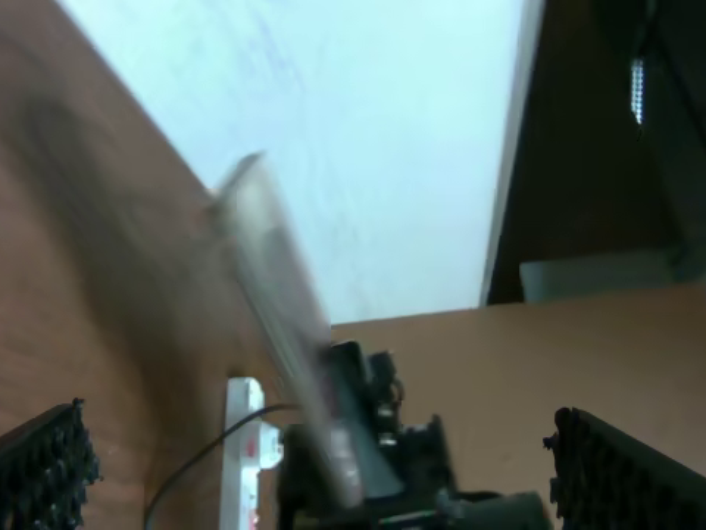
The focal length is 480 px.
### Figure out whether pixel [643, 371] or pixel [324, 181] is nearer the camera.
Pixel [324, 181].

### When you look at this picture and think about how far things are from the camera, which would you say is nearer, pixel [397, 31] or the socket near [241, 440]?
Pixel [397, 31].

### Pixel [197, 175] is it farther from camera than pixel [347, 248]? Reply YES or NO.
NO.

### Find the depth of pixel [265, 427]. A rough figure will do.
Approximately 567 mm.

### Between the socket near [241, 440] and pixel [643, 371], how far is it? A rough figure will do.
Approximately 710 mm.

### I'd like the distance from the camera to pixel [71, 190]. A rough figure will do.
Approximately 353 mm.

